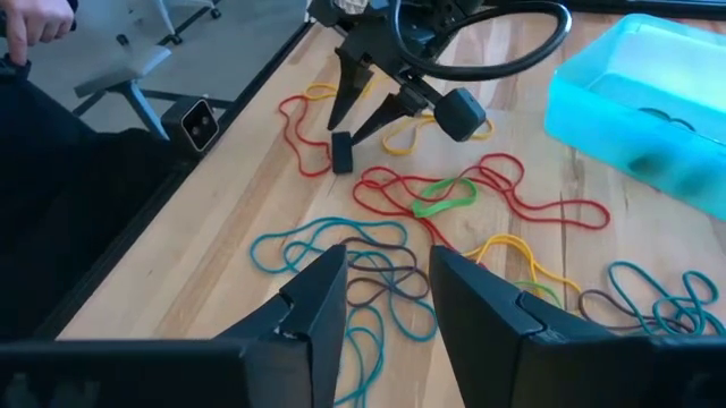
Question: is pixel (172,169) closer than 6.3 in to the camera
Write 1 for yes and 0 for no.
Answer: 0

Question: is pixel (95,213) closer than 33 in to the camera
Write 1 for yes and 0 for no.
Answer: 1

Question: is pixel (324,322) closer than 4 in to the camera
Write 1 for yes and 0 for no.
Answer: 1

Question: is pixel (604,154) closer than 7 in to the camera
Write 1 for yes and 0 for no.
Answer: 0

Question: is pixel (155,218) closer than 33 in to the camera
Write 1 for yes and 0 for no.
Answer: 1

